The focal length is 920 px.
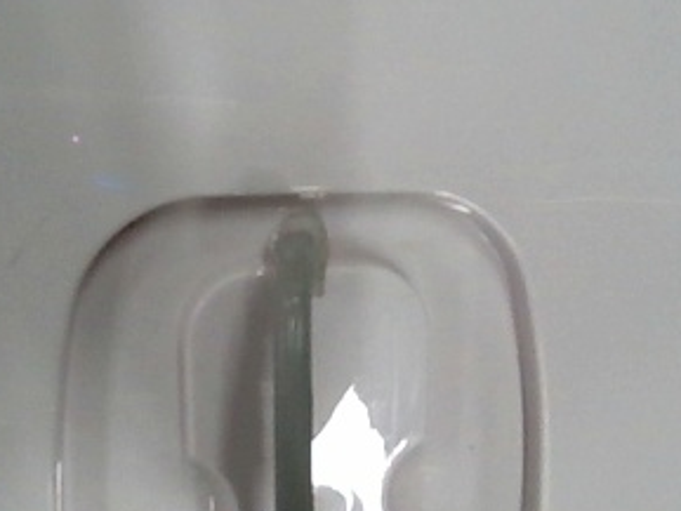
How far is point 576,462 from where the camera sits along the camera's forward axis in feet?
0.680

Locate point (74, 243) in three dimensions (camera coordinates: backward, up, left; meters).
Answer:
(-0.179, 0.002, 0.052)

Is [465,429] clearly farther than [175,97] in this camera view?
Yes

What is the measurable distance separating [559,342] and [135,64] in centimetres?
10.9

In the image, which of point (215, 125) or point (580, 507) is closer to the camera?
point (215, 125)

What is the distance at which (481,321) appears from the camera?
201 mm

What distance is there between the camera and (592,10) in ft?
0.644

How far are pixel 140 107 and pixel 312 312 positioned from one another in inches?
2.10

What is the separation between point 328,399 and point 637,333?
0.073m

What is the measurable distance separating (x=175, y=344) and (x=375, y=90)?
0.217ft

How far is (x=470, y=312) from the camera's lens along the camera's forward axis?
0.200 m

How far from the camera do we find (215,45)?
18.0 cm

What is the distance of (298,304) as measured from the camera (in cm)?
18.6

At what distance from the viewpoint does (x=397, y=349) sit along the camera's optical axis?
19.7cm

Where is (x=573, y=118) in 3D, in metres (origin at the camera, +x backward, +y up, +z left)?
(-0.199, 0.030, -0.051)

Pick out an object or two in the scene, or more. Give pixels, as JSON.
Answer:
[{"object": "upright clear handle", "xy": [298, 314]}]

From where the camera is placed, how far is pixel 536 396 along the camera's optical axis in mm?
204
